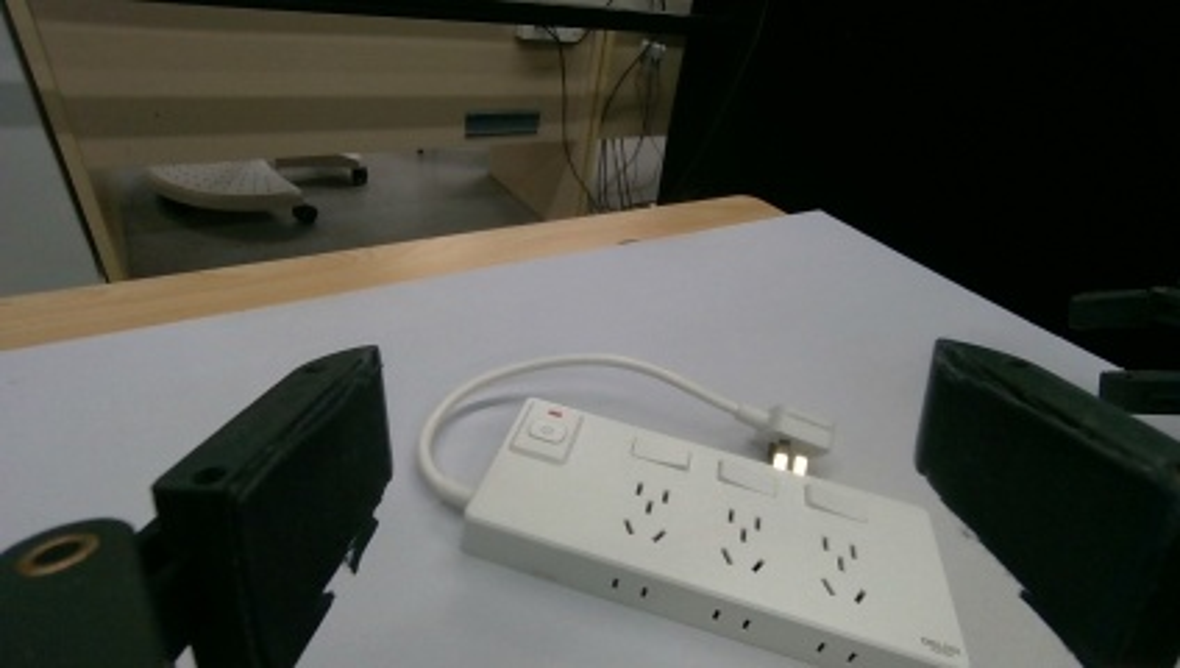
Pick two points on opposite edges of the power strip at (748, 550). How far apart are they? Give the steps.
Physical size ~ 21.1 cm
Opposite edges: (487, 475), (952, 610)
Size in the image = sqrt((952 - 487)**2 + (610 - 475)**2) = 484 px
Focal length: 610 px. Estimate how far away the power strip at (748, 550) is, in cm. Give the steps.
Depth = focal length * physical size / size in the image = 610 * 21.1 / 484 = 26.6 cm
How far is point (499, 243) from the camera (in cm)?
55.6
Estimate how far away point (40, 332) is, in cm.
36.8
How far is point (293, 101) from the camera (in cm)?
126.5
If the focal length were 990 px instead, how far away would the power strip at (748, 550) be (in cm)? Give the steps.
Depth = focal length * physical size / size in the image = 990 * 21.1 / 484 = 43.2 cm
